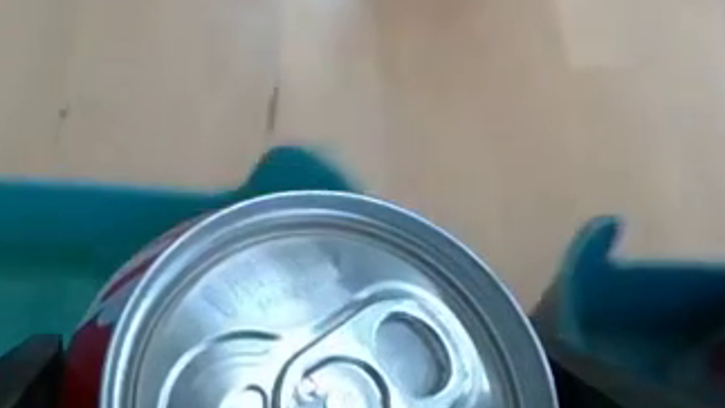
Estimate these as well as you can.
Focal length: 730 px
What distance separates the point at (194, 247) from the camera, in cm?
8.6 centimeters

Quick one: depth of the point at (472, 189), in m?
0.329 meters

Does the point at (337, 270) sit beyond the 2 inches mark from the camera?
yes

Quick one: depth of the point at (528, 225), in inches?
12.9 inches

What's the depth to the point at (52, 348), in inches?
3.6 inches

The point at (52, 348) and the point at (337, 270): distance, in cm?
4.0 centimeters

